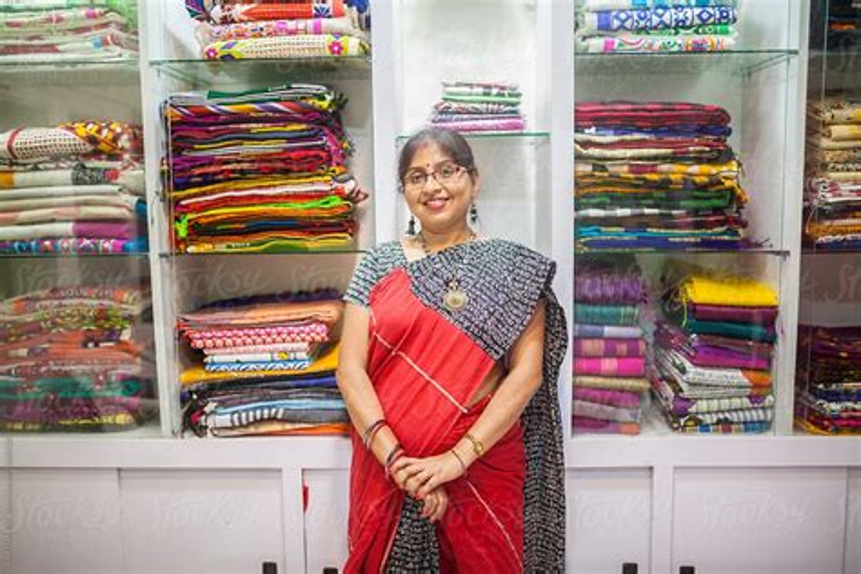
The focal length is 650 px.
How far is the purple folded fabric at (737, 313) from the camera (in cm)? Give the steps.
Endpoints: (688, 313), (777, 315)
Physical span ≈ 24.4 cm
Span in the image = √((777 - 688)² + (315 - 313)²) = 89 px
Distance = focal length × physical span / span in the image = 650 × 24.4 / 89 = 178.2 cm
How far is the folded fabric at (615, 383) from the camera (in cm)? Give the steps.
Endpoints: (572, 382), (649, 385)
Physical span ≈ 21.3 cm
Span in the image = √((649 - 572)² + (385 - 382)²) = 77 px
Distance = focal length × physical span / span in the image = 650 × 21.3 / 77 = 179.8 cm
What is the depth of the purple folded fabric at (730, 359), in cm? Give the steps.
Endpoints: (680, 354), (771, 359)
Physical span ≈ 25.1 cm
Span in the image = √((771 - 680)² + (359 - 354)²) = 91 px
Distance = focal length × physical span / span in the image = 650 × 25.1 / 91 = 179.3 cm
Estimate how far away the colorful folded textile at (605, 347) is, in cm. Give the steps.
Endpoints: (573, 348), (646, 348)
Physical span ≈ 20.1 cm
Span in the image = 646 - 573 = 73 px
Distance = focal length × physical span / span in the image = 650 × 20.1 / 73 = 179.0 cm
